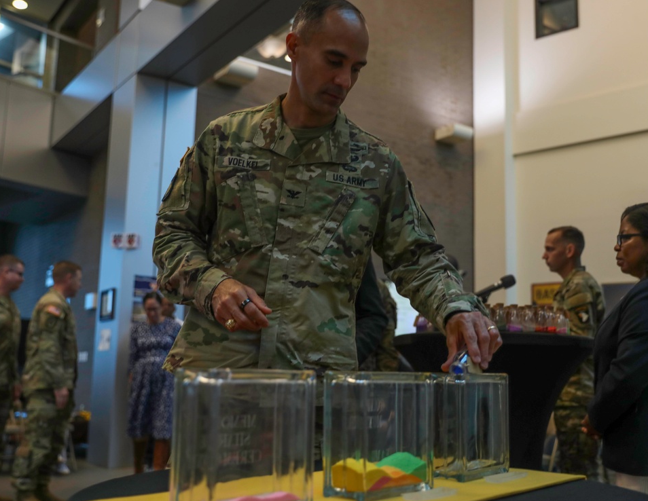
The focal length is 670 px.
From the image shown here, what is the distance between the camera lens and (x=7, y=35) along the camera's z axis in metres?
7.57

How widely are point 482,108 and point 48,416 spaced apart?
737 centimetres

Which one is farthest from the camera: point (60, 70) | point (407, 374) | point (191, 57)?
point (60, 70)

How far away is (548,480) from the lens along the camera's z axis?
1.05 metres

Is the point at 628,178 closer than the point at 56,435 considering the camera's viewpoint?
No

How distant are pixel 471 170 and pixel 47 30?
584 cm

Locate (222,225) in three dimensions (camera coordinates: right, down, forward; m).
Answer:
(-0.21, -0.05, 1.42)

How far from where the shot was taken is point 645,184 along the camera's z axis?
26.4 ft

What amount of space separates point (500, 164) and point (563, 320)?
22.7 ft

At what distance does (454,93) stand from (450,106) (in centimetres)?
25

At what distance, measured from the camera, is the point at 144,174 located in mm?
6275

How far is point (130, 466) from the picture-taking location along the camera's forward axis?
19.4ft

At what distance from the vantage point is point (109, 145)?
6609 millimetres

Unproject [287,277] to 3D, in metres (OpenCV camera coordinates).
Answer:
(-0.07, 0.05, 1.36)

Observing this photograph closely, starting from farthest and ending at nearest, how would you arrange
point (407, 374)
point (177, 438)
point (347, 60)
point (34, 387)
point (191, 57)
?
point (191, 57)
point (34, 387)
point (347, 60)
point (407, 374)
point (177, 438)

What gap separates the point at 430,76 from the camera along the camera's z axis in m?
9.46

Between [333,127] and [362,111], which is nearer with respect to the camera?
[333,127]

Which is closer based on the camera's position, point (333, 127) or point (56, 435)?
point (333, 127)

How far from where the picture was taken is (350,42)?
1.39 m

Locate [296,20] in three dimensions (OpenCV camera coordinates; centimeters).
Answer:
(-6, -52, 150)

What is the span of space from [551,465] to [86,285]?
5551 mm

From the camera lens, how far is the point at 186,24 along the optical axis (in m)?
5.53

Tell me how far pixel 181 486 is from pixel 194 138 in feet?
21.1
